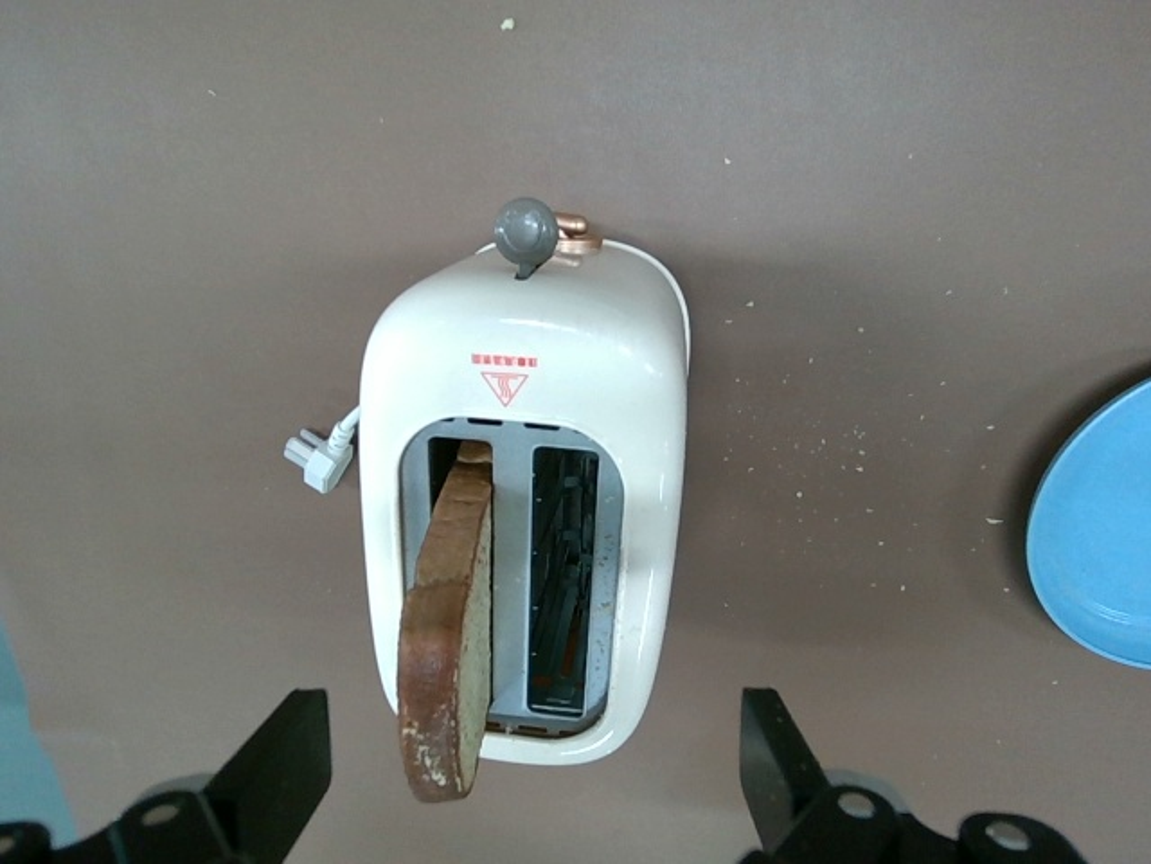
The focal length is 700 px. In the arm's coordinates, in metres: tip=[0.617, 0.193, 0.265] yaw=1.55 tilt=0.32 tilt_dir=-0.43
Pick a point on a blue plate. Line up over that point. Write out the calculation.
Blue plate: at (1088, 531)
Where the gripper would land: (592, 491)
Offset right in the picture ≈ 0.275 m
Offset up in the picture ≈ -0.089 m
Picture right, in the arm's axes = (cos(yaw), sin(yaw)) = (cos(1.55), sin(1.55)) = (0.021, 1.000)
Picture up, in the arm's axes = (-sin(yaw), cos(yaw)) = (-1.000, 0.021)
Move = offset right * picture right + offset up * picture up = 0.275 * (0.021, 1.000) + (-0.089) * (-1.000, 0.021) = (0.095, 0.273) m
Goal = tip + move = (0.617, 0.193) + (0.095, 0.273) = (0.712, 0.466) m
Distance to move = sqrt(0.095^2 + 0.273^2) = 0.289 m
Lined up already (within 0.02 m)? 0.289 >= 0.02, so no
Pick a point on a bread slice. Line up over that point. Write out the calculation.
Bread slice: at (445, 620)
Where the gripper would land: (592, 491)
Offset right in the picture ≈ -0.041 m
Offset up in the picture ≈ -0.016 m
Picture right, in the arm's axes = (cos(yaw), sin(yaw)) = (cos(1.55), sin(1.55)) = (0.021, 1.000)
Picture up, in the arm's axes = (-sin(yaw), cos(yaw)) = (-1.000, 0.021)
Move = offset right * picture right + offset up * picture up = -0.041 * (0.021, 1.000) + (-0.016) * (-1.000, 0.021) = (0.015, -0.041) m
Goal = tip + move = (0.617, 0.193) + (0.015, -0.041) = (0.632, 0.152) m
Distance to move = sqrt(0.015^2 + (-0.041)^2) = 0.044 m
Lined up already (within 0.02 m)? 0.044 >= 0.02, so no
